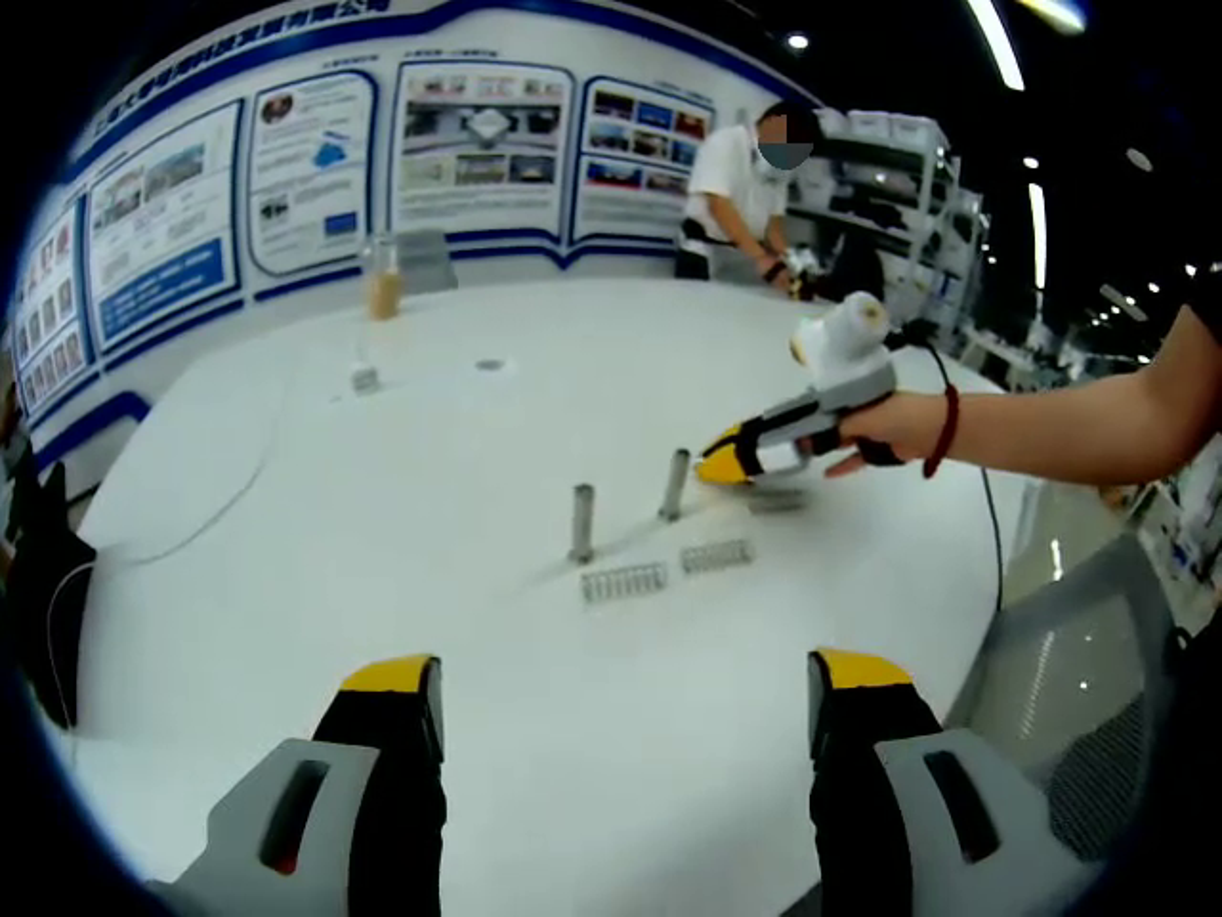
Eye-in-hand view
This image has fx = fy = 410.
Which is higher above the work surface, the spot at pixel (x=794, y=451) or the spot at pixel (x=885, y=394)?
the spot at pixel (x=885, y=394)
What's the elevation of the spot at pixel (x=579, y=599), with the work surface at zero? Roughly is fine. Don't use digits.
zero centimetres
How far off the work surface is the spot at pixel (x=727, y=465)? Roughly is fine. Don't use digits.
three centimetres
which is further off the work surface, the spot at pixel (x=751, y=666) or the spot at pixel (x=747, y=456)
the spot at pixel (x=747, y=456)
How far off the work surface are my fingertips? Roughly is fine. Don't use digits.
nine centimetres
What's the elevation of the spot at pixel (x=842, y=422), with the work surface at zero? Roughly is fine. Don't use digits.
ten centimetres
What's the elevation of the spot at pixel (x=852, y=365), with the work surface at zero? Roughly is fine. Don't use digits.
fourteen centimetres
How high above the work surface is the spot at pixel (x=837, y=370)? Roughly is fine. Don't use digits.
thirteen centimetres
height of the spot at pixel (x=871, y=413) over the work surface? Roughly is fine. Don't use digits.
eleven centimetres
